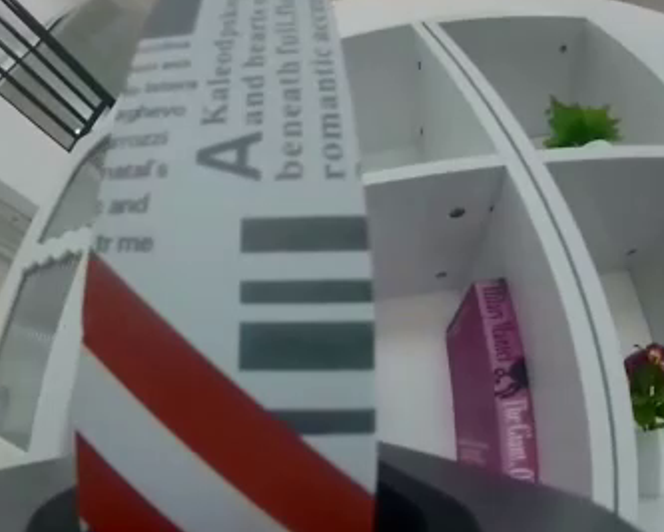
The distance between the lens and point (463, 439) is 31.3 cm.
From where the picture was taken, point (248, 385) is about 5.0 cm away.
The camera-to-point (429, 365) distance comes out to 40.2 cm.
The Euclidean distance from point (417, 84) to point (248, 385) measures 54.7 cm.
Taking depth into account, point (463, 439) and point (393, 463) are 30.6 cm apart.
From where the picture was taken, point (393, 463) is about 7.6 cm away.
